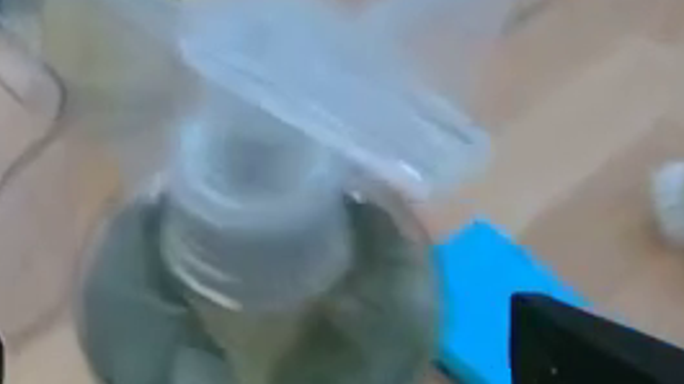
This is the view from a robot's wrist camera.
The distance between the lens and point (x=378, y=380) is 0.139 m.
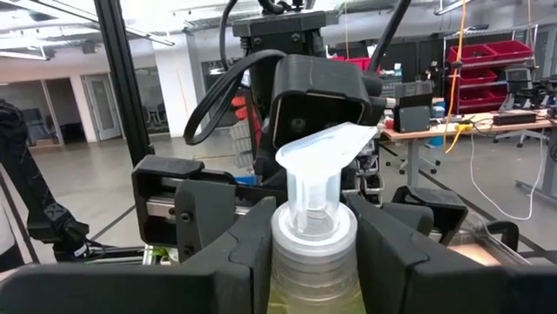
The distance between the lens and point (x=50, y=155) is 5.151 m.
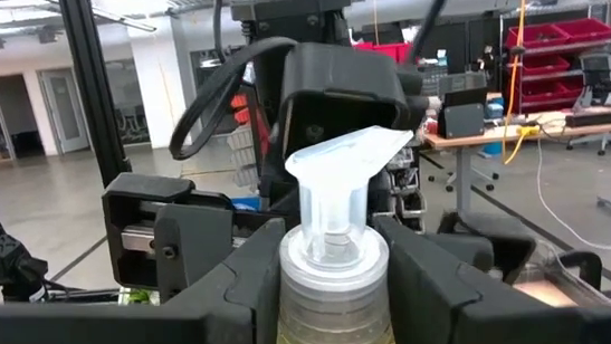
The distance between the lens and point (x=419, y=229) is 2.393 m.
